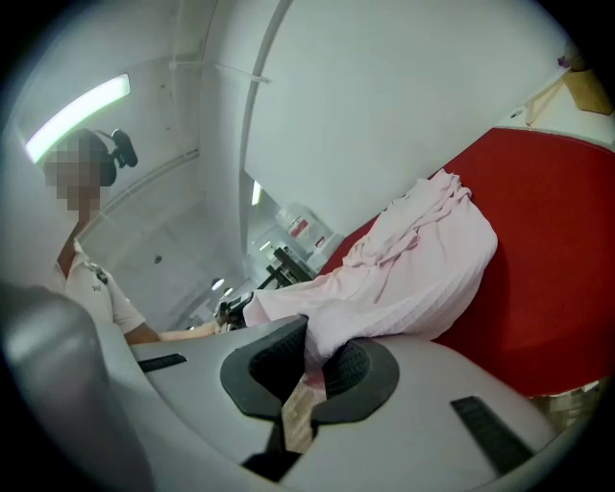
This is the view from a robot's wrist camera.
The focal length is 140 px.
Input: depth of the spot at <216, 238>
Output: around 3.936 m
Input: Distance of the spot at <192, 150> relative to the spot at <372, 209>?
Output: around 2.795 m
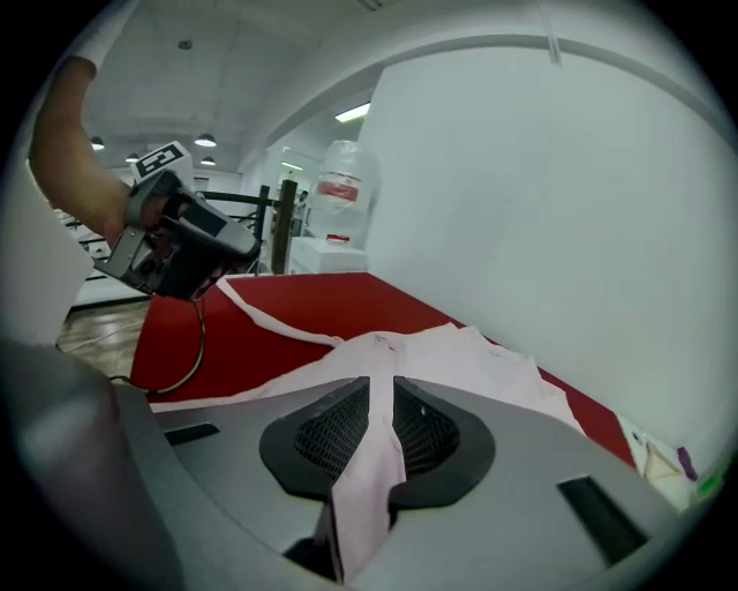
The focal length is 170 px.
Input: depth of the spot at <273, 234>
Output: around 1.828 m
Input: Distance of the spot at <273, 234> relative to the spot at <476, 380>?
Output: around 2.257 m
